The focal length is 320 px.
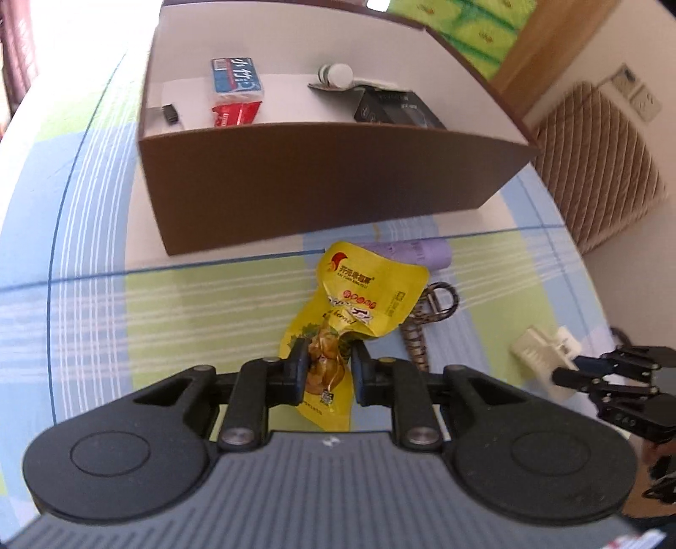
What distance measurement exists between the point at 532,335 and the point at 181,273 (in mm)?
321

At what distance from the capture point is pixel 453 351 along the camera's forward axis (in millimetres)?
259

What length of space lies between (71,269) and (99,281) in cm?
3.1

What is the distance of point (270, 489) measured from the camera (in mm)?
45

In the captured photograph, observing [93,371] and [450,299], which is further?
[450,299]

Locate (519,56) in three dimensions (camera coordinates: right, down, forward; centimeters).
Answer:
(50.9, -57.5, 59.0)

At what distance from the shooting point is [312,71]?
363mm

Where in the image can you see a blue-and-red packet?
[237,91]

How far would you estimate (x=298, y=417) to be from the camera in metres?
0.20

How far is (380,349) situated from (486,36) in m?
0.58

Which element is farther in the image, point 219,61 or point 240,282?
point 219,61

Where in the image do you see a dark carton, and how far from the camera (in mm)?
(395,109), 308 mm

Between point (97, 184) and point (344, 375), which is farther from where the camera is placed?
point (97, 184)

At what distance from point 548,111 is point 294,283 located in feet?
3.14

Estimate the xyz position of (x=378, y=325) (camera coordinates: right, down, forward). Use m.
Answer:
(0.022, 0.027, 0.146)

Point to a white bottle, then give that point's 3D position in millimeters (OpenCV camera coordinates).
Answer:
(335, 74), at (5, -233, 326)

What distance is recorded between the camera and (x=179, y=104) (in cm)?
28.0

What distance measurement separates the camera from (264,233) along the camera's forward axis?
0.787 feet

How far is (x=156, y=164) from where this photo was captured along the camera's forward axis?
0.429 ft

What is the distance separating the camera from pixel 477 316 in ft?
0.93
